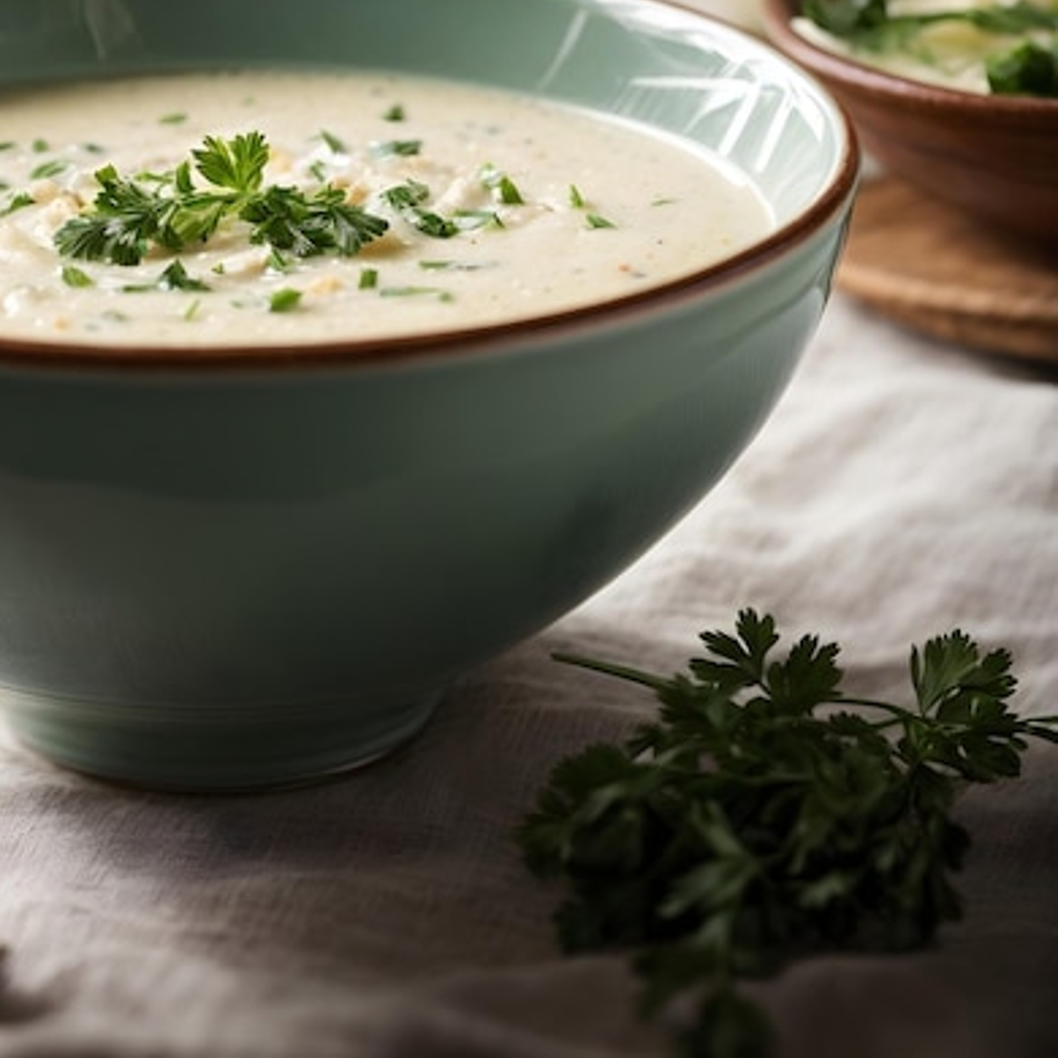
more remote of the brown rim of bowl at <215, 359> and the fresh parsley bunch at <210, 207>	fresh parsley bunch
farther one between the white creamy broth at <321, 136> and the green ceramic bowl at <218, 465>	white creamy broth
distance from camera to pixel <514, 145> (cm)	61
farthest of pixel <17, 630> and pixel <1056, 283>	pixel <1056, 283>
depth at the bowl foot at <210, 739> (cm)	54
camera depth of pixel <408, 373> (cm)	49
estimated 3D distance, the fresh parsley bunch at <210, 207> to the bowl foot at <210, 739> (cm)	7
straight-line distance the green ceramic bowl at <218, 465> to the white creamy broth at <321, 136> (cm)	12
